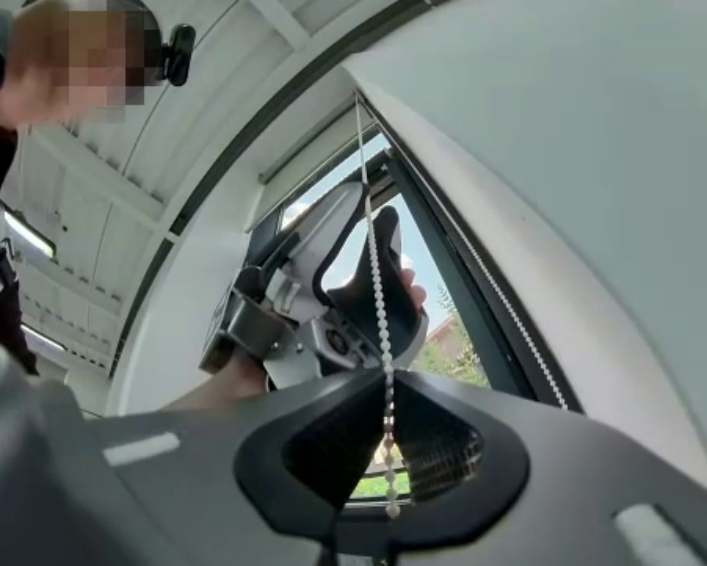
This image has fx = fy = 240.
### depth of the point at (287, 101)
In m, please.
1.078 m

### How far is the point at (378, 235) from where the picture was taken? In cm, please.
17.2 cm

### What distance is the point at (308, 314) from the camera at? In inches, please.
6.4 in

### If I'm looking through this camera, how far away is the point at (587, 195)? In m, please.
0.047 m

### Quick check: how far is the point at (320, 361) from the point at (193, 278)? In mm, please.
783 mm

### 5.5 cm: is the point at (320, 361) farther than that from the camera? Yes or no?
Yes

